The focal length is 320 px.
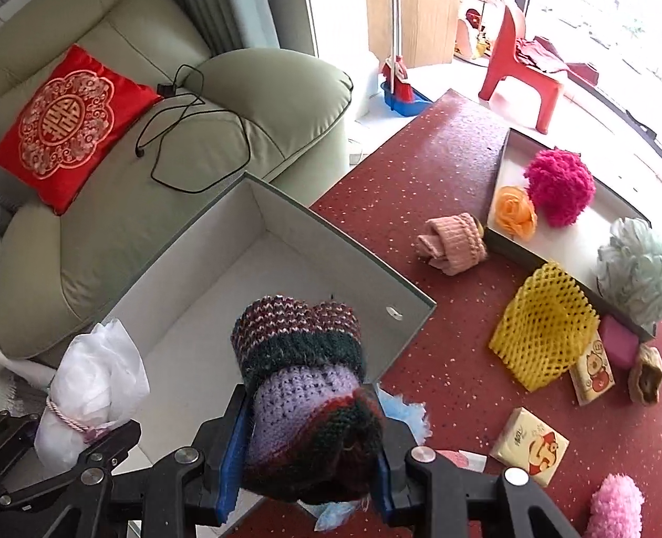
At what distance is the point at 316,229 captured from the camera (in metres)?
0.271

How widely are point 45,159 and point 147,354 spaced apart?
69.3cm

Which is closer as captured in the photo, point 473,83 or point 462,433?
point 462,433

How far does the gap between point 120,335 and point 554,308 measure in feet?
1.238

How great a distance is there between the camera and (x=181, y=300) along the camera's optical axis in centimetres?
30.9

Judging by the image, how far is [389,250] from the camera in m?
0.349

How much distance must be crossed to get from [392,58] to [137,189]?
1.053 m

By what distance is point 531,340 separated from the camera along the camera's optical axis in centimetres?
28.5

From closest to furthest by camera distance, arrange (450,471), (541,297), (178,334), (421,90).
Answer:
(450,471), (541,297), (178,334), (421,90)

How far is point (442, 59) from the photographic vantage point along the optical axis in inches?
58.06

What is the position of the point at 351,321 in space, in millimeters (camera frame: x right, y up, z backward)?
(8, -19, -117)

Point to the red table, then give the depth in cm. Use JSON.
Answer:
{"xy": [451, 340], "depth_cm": 29.9}

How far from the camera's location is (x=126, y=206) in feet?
1.725

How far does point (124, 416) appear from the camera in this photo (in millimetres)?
139

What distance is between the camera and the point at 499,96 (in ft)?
4.407

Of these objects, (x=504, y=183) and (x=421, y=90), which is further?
(x=421, y=90)

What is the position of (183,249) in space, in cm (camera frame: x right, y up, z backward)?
(-13.3, 2.1, -27.3)

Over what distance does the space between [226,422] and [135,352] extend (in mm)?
102
